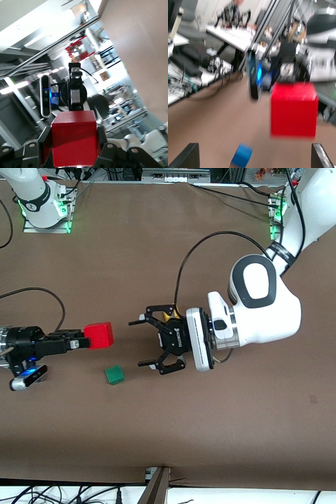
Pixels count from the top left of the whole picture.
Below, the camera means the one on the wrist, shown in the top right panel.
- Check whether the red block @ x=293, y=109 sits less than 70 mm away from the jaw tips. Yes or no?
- no
